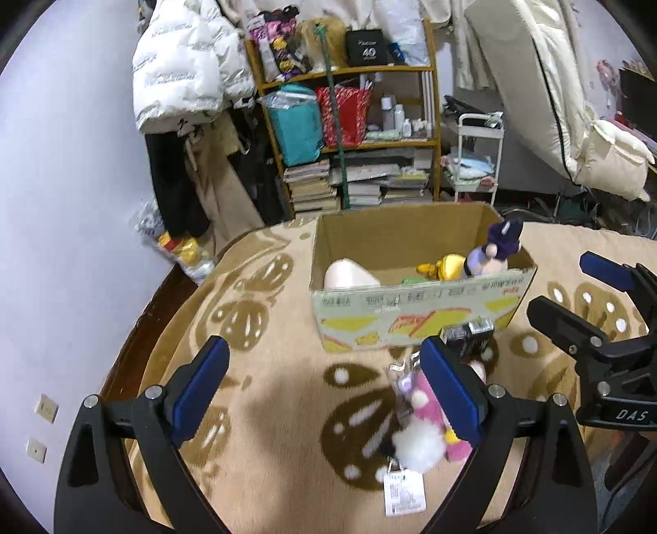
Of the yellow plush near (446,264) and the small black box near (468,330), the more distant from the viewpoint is the yellow plush.
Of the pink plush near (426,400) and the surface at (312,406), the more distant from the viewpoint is the surface at (312,406).
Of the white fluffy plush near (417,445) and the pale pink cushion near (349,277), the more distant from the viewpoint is the pale pink cushion.
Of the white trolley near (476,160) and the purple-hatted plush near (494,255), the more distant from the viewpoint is the white trolley.
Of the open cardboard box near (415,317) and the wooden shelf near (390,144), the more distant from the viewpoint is the wooden shelf.
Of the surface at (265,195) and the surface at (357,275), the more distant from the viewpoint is the surface at (265,195).
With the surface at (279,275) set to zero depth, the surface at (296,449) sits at -8.4 in.
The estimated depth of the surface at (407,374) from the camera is 10.0 in.
